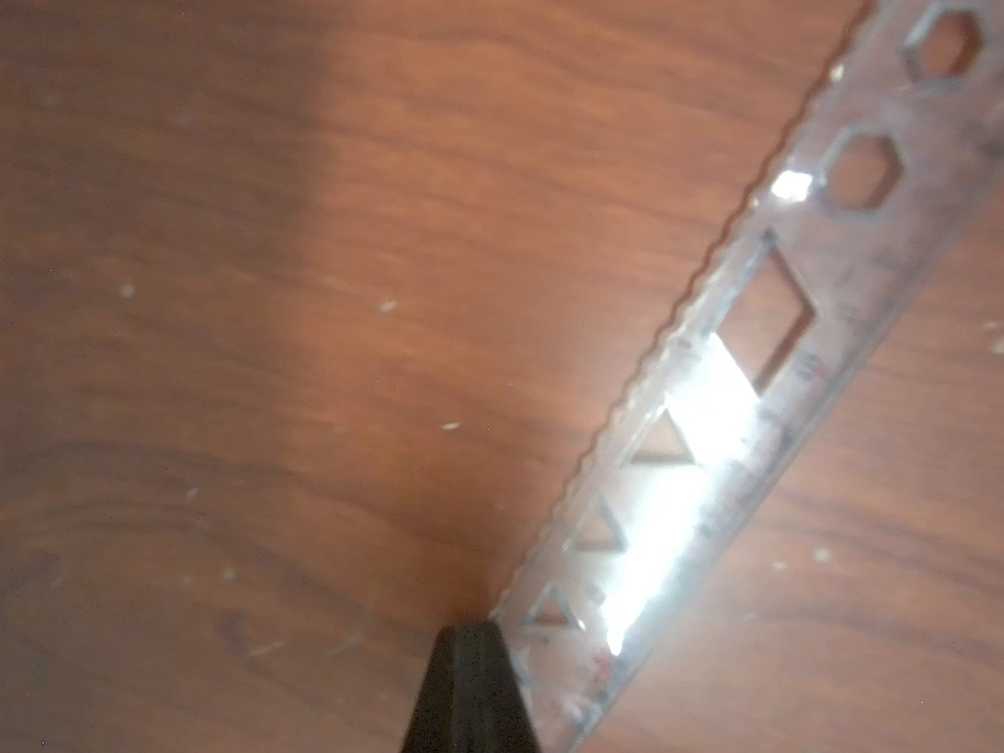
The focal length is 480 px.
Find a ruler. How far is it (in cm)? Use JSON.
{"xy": [938, 74], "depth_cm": 7.3}
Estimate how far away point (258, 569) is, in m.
0.10
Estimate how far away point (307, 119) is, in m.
0.08
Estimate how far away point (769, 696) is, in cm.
9.9
